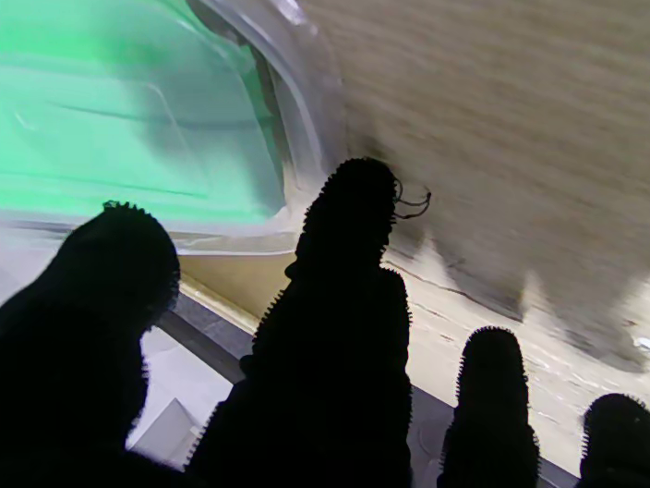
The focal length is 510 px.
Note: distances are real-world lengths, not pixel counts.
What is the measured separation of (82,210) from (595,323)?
0.481ft

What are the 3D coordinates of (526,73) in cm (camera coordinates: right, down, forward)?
(2.6, -2.2, 6.6)

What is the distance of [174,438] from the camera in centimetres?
52.5

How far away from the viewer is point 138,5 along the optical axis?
9.5 cm

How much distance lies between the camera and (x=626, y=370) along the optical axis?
13.4 centimetres

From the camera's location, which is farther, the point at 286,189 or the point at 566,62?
the point at 286,189

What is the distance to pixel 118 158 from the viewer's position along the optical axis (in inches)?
5.38

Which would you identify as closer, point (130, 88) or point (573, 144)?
point (573, 144)

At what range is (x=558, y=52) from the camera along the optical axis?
0.061 metres

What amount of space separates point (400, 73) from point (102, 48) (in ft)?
0.224

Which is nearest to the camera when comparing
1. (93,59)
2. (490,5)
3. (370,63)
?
(490,5)

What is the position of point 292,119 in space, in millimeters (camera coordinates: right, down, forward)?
(-7, -27, 109)

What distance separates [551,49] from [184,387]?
0.555 meters

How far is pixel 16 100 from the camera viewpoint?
12.5cm

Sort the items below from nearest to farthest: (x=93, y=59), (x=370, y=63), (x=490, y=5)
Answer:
(x=490, y=5) → (x=370, y=63) → (x=93, y=59)

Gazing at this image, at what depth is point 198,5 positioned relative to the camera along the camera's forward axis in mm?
90

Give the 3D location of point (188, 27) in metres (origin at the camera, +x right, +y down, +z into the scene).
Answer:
(-0.026, -0.042, 0.096)

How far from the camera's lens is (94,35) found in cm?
10.4

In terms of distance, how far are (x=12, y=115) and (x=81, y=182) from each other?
0.026m

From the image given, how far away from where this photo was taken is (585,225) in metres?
0.088

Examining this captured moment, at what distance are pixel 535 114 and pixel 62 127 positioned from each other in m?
0.116

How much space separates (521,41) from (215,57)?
61mm

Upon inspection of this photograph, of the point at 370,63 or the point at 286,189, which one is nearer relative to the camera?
the point at 370,63
